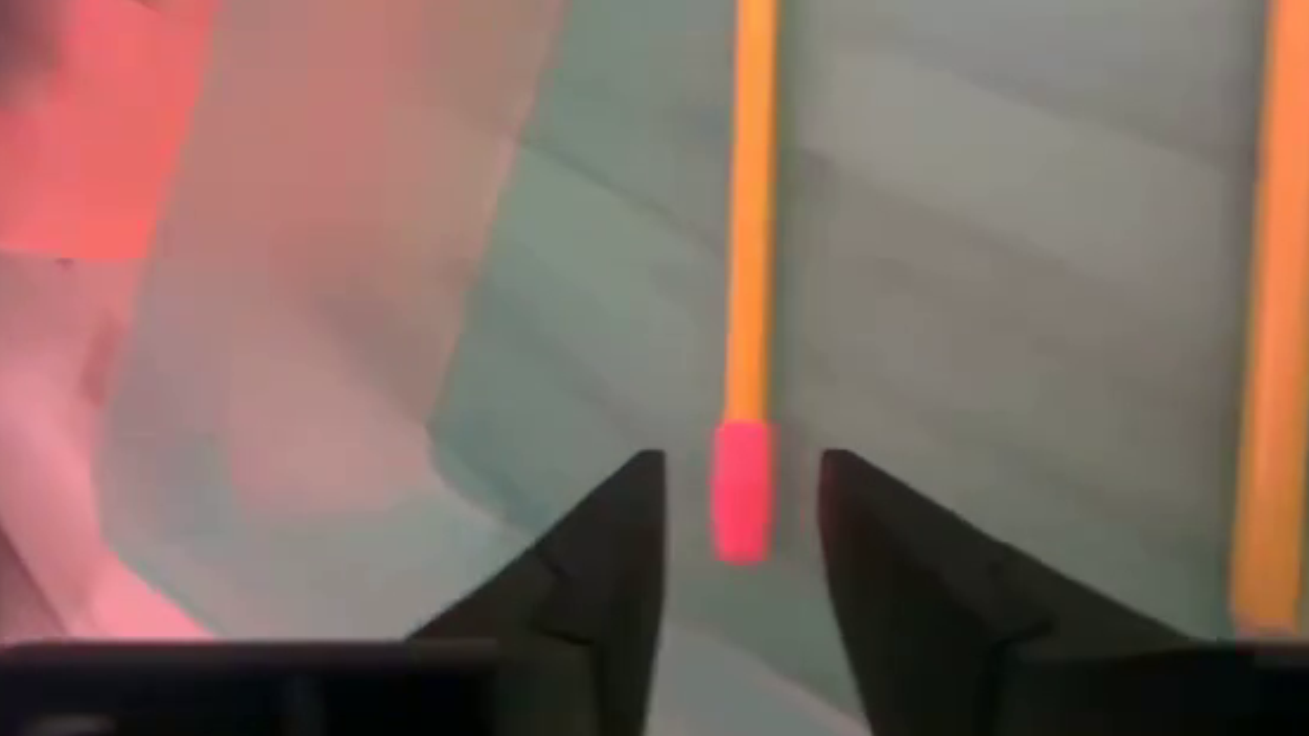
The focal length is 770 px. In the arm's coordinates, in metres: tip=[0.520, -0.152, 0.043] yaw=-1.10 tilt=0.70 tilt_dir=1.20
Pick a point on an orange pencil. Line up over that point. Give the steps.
Orange pencil: pixel (1267, 453)
Where the gripper would land: (841, 472)
Error right in the picture ≈ 0.063 m
Error up in the picture ≈ 0.003 m
Picture right, in the arm's axes = (cos(yaw), sin(yaw)) = (cos(-1.10), sin(-1.10)) = (0.454, -0.891)
Picture up, in the arm's axes = (-sin(yaw), cos(yaw)) = (0.891, 0.454)
Move = error right · picture right + error up · picture up = 0.063 · (0.454, -0.891) + 0.003 · (0.891, 0.454) = (0.031, -0.055) m
Target = tip + move = (0.520, -0.152) + (0.031, -0.055) = (0.551, -0.207) m
Length of the move = √(0.031² + (-0.055)²) = 0.063 m
Lined up before the move (within 0.02 m)? 0.063 ≥ 0.02, so no
